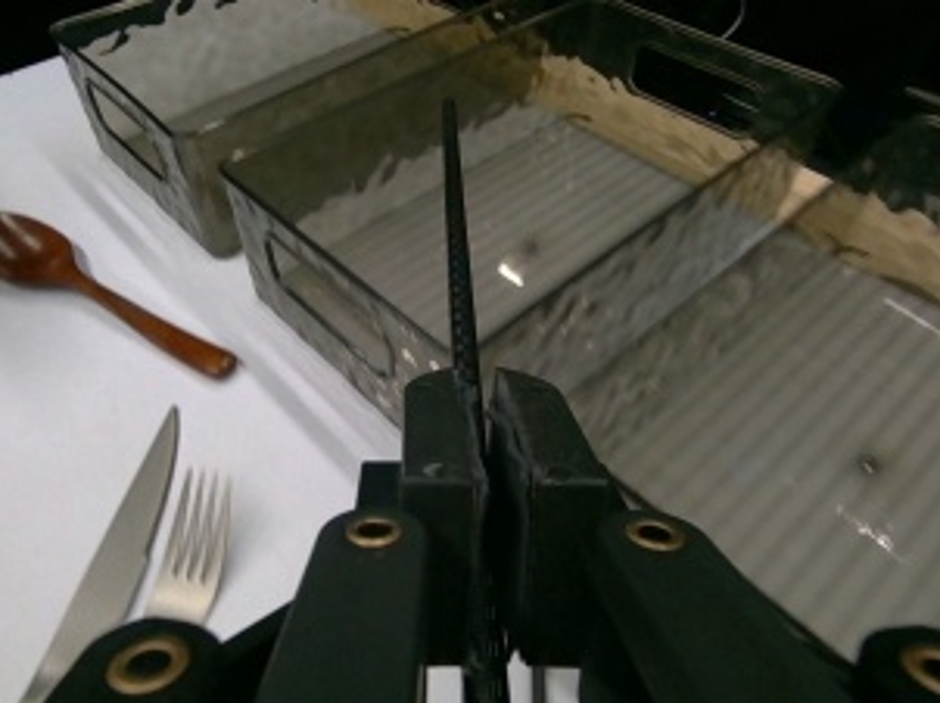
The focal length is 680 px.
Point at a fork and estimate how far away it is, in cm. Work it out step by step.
Pixel: (185, 583)
Edge pixels: (168, 540), (222, 557)
Size in the image = sqrt((222 - 168)^2 + (557 - 540)^2) = 57 px
Real size ≈ 2.2 cm
Depth = focal length * real size / size in the image = 680 * 2.2 / 57 = 26.2 cm
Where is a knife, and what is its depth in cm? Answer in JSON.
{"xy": [113, 580], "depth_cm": 25.1}
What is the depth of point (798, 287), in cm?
34.0
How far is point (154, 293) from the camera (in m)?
0.352
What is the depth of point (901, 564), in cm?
24.7
